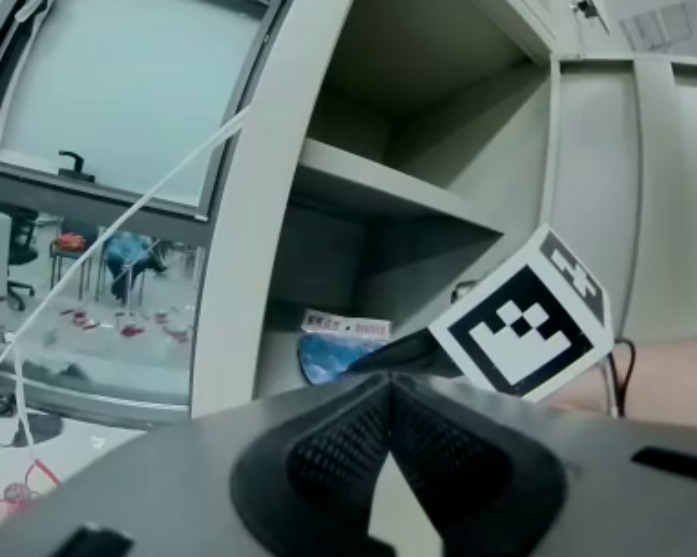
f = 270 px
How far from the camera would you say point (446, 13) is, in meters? 0.208m
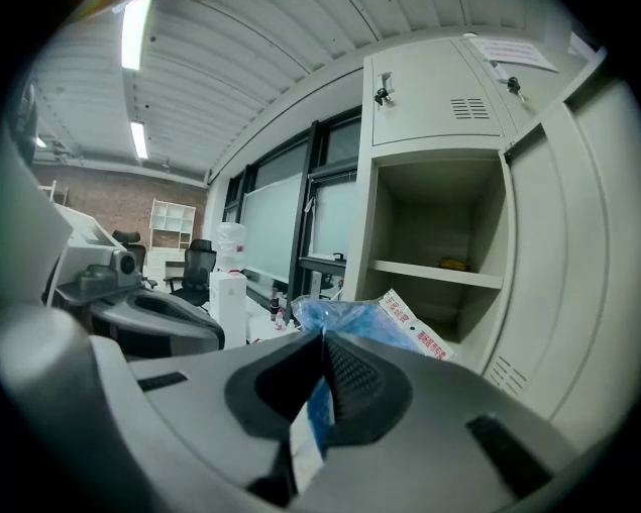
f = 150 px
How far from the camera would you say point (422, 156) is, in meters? 0.223m
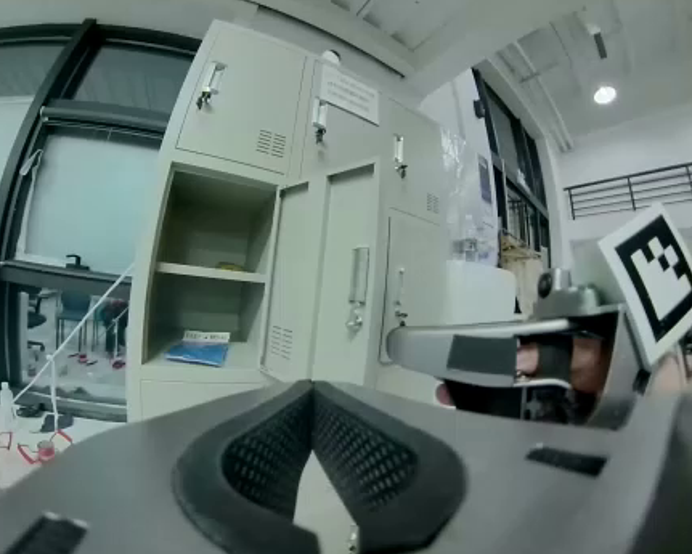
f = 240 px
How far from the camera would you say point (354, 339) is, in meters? 0.389m
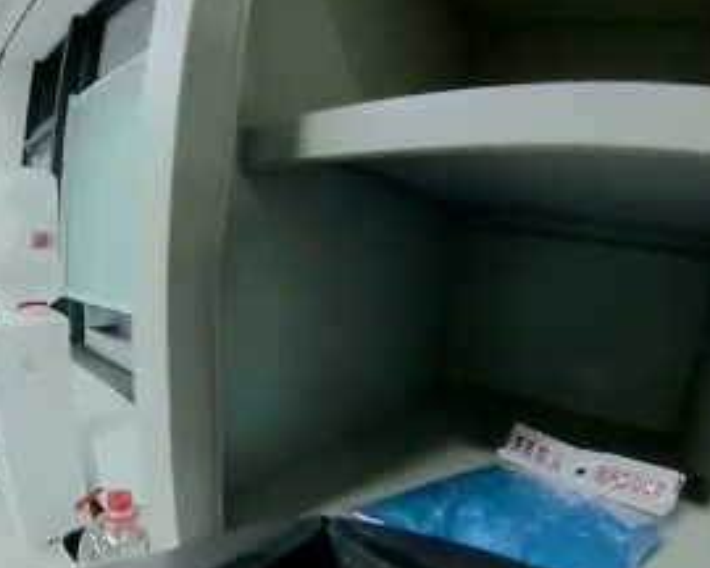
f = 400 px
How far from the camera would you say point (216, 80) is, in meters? 0.145m
